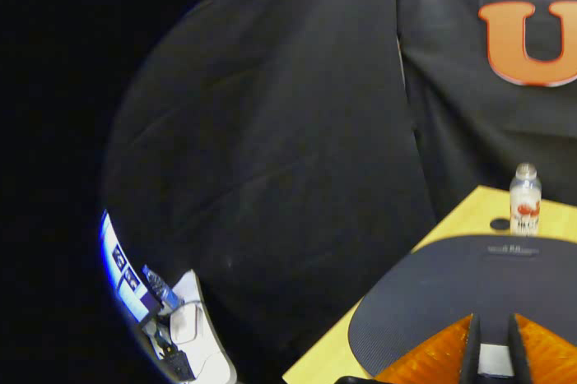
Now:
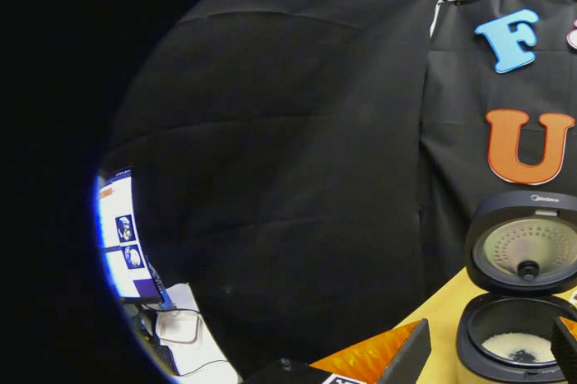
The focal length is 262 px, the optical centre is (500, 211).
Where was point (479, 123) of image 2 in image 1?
[471, 22]
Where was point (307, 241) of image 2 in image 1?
[288, 195]
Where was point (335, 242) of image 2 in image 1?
[320, 189]
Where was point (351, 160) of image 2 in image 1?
[318, 94]
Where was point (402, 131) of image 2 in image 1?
[377, 48]
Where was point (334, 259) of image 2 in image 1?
[323, 207]
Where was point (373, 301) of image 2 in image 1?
[379, 244]
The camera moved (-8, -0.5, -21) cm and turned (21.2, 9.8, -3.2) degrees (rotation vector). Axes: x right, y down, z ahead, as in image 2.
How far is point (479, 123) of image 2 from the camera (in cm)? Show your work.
Match in image 1: (471, 22)
Lens distortion: too large to triangulate
Estimated depth ≈ 92.4 cm
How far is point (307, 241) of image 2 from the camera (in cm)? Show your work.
Match in image 1: (288, 195)
Lens distortion: too large to triangulate
Estimated depth ≈ 64.0 cm
